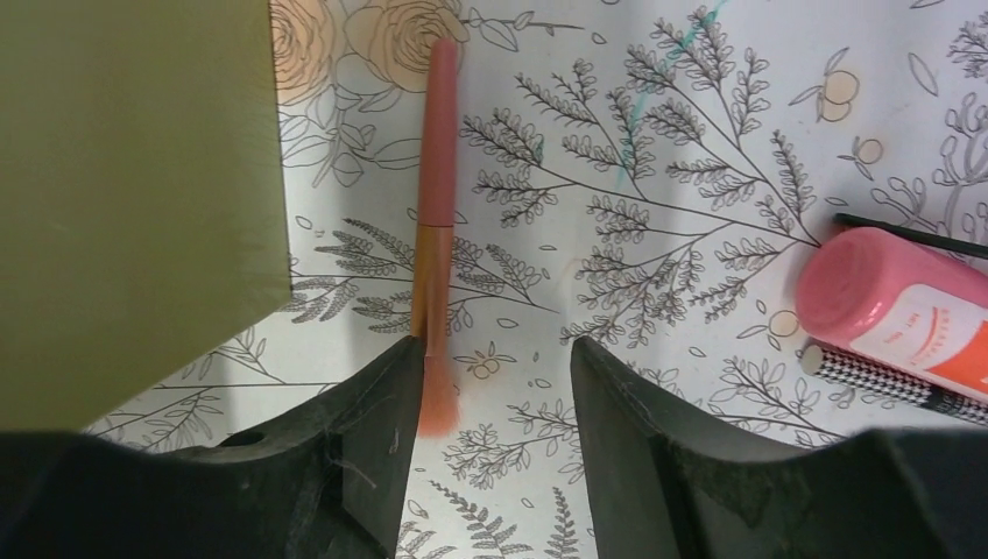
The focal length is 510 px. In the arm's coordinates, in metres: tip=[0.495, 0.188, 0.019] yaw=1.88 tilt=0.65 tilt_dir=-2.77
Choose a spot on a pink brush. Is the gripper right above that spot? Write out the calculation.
Pink brush: at (429, 221)
Where the gripper would land: (498, 333)
Error right in the picture ≈ -0.020 m
Error up in the picture ≈ 0.036 m
Picture right, in the arm's axes = (cos(yaw), sin(yaw)) = (cos(1.88), sin(1.88)) = (-0.304, 0.953)
Picture up, in the arm's axes = (-sin(yaw), cos(yaw)) = (-0.953, -0.304)
Move = error right * picture right + error up * picture up = -0.020 * (-0.304, 0.953) + 0.036 * (-0.953, -0.304) = (-0.028, -0.030) m
Target = tip + move = (0.495, 0.188) + (-0.028, -0.030) = (0.467, 0.158) m
Length of the move = sqrt((-0.028)^2 + (-0.030)^2) = 0.041 m
Lined up (within 0.02 m)? 0.041 >= 0.02, so no
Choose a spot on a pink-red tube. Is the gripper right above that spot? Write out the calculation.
Pink-red tube: at (903, 315)
Where the gripper would land: (498, 333)
Error right in the picture ≈ 0.101 m
Error up in the picture ≈ 0.017 m
Picture right, in the arm's axes = (cos(yaw), sin(yaw)) = (cos(1.88), sin(1.88)) = (-0.304, 0.953)
Picture up, in the arm's axes = (-sin(yaw), cos(yaw)) = (-0.953, -0.304)
Move = error right * picture right + error up * picture up = 0.101 * (-0.304, 0.953) + 0.017 * (-0.953, -0.304) = (-0.047, 0.091) m
Target = tip + move = (0.495, 0.188) + (-0.047, 0.091) = (0.448, 0.279) m
Length of the move = sqrt((-0.047)^2 + 0.091^2) = 0.102 m
Lined up (within 0.02 m)? 0.102 >= 0.02, so no
